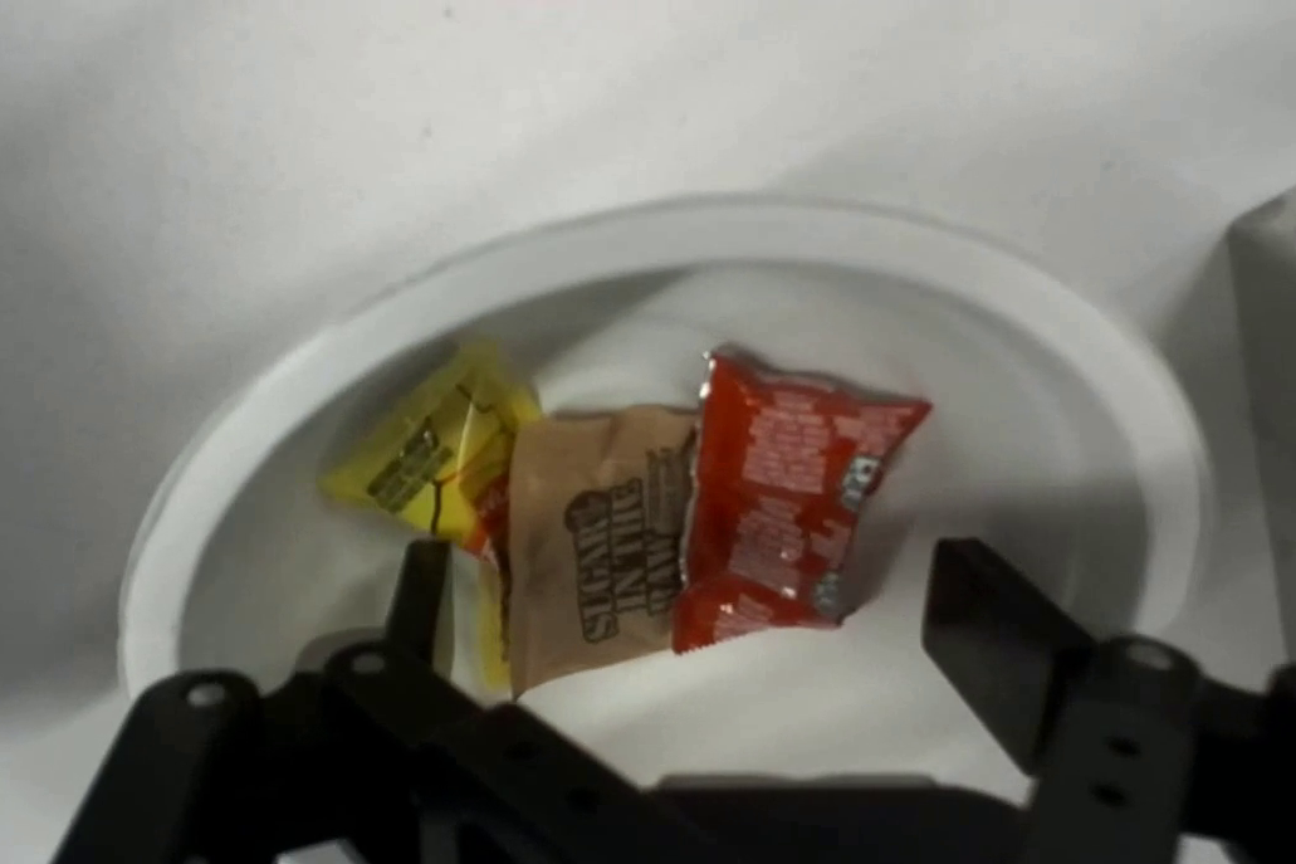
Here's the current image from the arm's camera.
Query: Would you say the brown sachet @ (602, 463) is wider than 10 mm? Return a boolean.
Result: True
